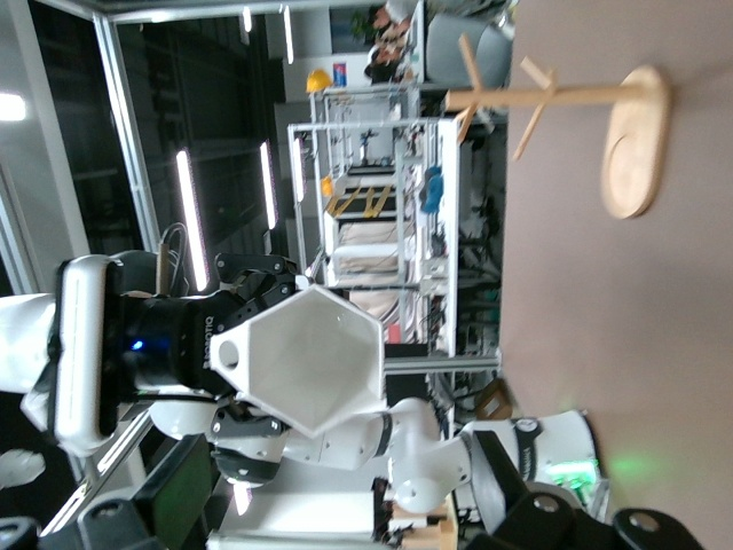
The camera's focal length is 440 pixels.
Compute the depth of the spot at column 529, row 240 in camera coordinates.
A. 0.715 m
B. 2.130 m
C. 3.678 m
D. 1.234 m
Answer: D. 1.234 m
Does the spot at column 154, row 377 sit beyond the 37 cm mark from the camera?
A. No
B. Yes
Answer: A. No
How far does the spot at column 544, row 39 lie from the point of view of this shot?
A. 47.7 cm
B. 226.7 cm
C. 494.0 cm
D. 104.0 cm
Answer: D. 104.0 cm
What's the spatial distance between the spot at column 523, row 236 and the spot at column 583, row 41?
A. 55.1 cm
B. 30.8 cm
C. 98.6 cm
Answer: A. 55.1 cm
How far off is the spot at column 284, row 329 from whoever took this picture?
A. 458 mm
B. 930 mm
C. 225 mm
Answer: C. 225 mm
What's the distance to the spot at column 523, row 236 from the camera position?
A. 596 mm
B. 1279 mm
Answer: B. 1279 mm
